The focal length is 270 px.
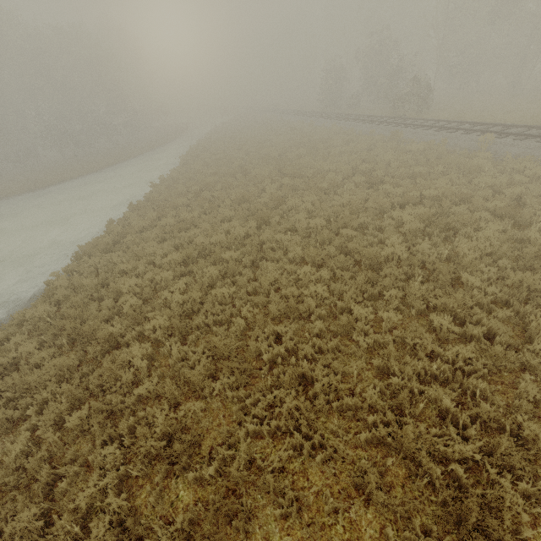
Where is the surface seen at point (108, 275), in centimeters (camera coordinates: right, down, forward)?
(-597, 17, 998)

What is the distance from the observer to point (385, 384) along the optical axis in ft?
16.5

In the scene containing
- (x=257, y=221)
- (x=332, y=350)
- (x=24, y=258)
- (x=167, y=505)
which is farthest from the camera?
(x=24, y=258)

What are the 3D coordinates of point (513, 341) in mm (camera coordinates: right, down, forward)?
(4657, 1369, 5184)

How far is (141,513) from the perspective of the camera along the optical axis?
4.18m

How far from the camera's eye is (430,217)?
359 inches

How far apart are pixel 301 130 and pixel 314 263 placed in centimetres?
2483

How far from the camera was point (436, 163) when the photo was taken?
1321 cm

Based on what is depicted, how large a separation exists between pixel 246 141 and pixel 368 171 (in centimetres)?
1735

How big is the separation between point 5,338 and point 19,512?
5698 millimetres

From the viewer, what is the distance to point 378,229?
32.6 feet

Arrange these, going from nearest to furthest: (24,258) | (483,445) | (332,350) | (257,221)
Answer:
(483,445) < (332,350) < (257,221) < (24,258)

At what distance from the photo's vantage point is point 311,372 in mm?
5578

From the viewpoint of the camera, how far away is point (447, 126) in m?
17.0

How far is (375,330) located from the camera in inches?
247

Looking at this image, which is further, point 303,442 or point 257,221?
point 257,221

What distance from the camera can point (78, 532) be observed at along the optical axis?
3.89 meters

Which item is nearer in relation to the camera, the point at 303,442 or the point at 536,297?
the point at 303,442

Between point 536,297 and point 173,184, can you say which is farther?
point 173,184

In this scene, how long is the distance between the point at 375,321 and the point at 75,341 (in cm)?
814

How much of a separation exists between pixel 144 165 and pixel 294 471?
1285 inches
